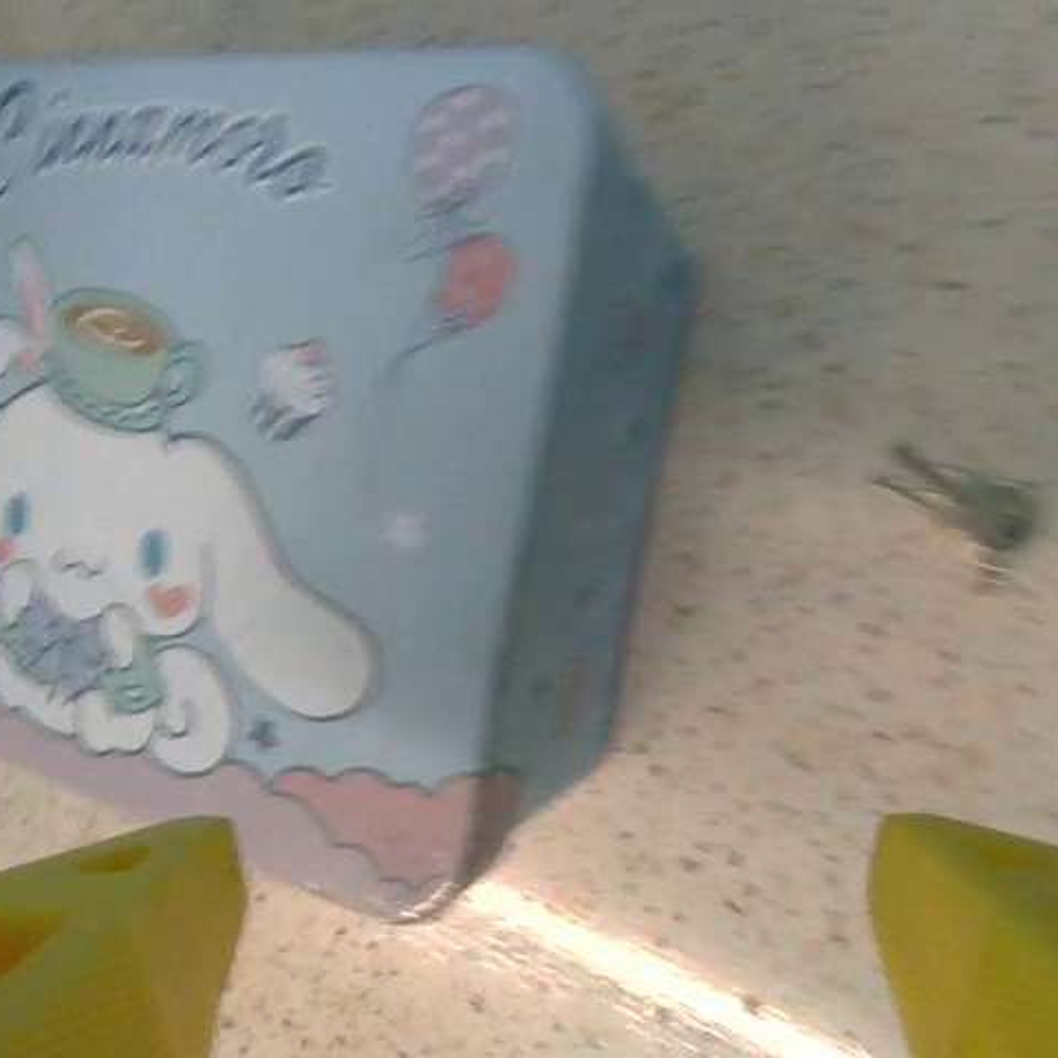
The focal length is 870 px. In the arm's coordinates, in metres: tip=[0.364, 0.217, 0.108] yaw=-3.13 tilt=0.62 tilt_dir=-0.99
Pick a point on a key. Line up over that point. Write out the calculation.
Key: at (968, 512)
Where the gripper would land: (716, 719)
Error right in the picture ≈ 0.049 m
Error up in the picture ≈ 0.042 m
Picture right, in the arm's axes = (cos(yaw), sin(yaw)) = (cos(-3.13), sin(-3.13)) = (-1.000, -0.012)
Picture up, in the arm's axes = (-sin(yaw), cos(yaw)) = (0.012, -1.000)
Move = error right · picture right + error up · picture up = 0.049 · (-1.000, -0.012) + 0.042 · (0.012, -1.000) = (-0.048, -0.043) m
New position = tip + move = (0.364, 0.217) + (-0.048, -0.043) = (0.316, 0.174) m
Length of the move = √((-0.048)² + (-0.043)²) = 0.064 m
Already lined up (within 0.02 m)? 0.064 ≥ 0.02, so no
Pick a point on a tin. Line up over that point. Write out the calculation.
Tin: at (230, 397)
Where the gripper would land: (716, 719)
Error right in the picture ≈ -0.063 m
Error up in the picture ≈ 0.061 m
Picture right, in the arm's axes = (cos(yaw), sin(yaw)) = (cos(-3.13), sin(-3.13)) = (-1.000, -0.012)
Picture up, in the arm's axes = (-sin(yaw), cos(yaw)) = (0.012, -1.000)
Move = error right · picture right + error up · picture up = -0.063 · (-1.000, -0.012) + 0.061 · (0.012, -1.000) = (0.064, -0.060) m
New position = tip + move = (0.364, 0.217) + (0.064, -0.060) = (0.428, 0.157) m
Length of the move = √(0.064² + (-0.060)²) = 0.088 m
Already lined up (within 0.02 m)? 0.088 ≥ 0.02, so no
